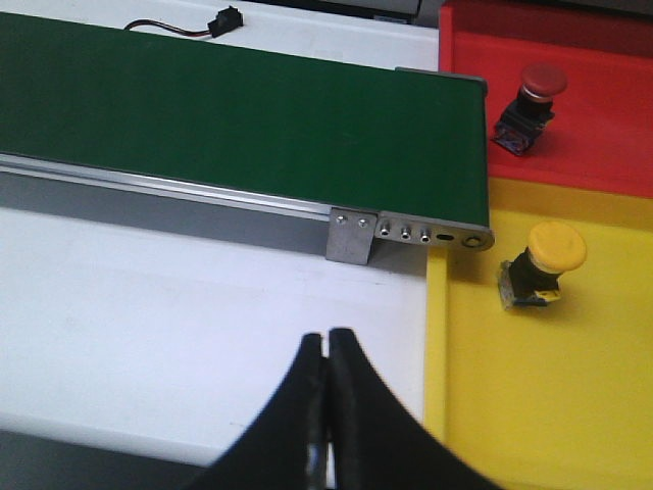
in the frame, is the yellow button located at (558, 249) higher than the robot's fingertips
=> Yes.
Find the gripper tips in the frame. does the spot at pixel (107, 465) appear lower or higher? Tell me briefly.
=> The spot at pixel (107, 465) is lower in the frame.
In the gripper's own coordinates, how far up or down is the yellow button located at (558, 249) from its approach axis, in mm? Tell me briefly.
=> You'd move 54mm down.
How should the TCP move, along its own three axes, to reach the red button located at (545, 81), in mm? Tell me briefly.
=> It's 177mm to the right, 42mm up and 338mm forward.
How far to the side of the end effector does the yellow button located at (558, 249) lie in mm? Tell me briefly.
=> Looks like 148mm to the right.
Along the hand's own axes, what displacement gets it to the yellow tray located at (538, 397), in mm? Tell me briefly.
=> Move the gripper 143mm to the right, 157mm down and 190mm forward.
